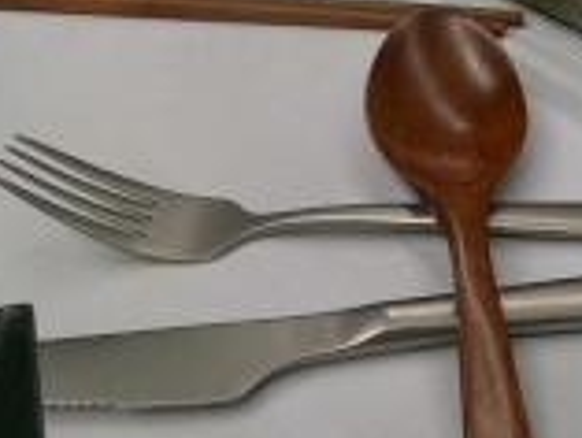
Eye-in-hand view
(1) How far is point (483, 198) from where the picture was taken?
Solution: Around 18.5 centimeters
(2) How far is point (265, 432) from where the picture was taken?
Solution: Around 16.3 centimeters
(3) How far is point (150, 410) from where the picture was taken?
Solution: Around 17.3 centimeters
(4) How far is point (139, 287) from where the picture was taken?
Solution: Around 20.1 centimeters
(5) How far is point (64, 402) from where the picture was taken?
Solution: Around 17.2 centimeters
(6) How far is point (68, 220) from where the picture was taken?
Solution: Around 20.4 centimeters
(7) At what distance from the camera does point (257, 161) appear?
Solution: Around 22.8 centimeters
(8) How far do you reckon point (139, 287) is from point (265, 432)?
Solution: Around 5.6 centimeters
